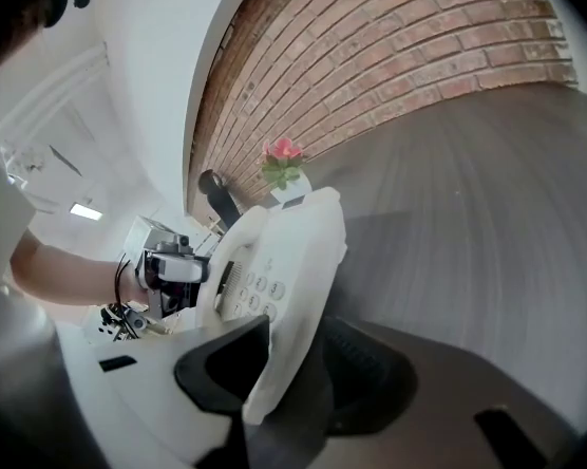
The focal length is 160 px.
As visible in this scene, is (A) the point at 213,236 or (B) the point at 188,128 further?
(A) the point at 213,236

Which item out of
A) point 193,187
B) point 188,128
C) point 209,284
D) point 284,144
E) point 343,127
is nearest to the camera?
point 209,284

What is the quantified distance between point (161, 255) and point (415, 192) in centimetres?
32.8

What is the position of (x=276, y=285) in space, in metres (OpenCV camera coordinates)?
(-0.014, 0.040, 0.122)

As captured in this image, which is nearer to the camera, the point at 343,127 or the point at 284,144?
the point at 284,144

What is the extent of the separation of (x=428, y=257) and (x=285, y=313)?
120 millimetres

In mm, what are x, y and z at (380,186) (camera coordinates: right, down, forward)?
(128, -71, 212)

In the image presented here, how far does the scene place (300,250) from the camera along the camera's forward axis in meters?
0.121

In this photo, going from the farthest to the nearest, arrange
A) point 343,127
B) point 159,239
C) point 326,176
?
point 343,127
point 326,176
point 159,239

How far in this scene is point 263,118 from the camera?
0.666m

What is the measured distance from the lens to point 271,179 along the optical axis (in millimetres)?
308

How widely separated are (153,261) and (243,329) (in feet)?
0.659

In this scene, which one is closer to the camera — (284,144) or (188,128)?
(284,144)

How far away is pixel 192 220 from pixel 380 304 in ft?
15.342

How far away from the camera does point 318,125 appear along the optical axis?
567 mm

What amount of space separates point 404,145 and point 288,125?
1.806ft

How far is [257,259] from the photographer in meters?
0.152

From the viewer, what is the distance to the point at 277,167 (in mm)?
293

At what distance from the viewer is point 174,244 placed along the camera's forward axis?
0.747 feet

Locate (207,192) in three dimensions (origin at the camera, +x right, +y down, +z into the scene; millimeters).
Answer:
(-646, -315, 1100)

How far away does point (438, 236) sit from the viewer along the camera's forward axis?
10.8 centimetres

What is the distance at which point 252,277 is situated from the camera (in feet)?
0.476

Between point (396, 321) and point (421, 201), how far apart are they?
0.425 feet
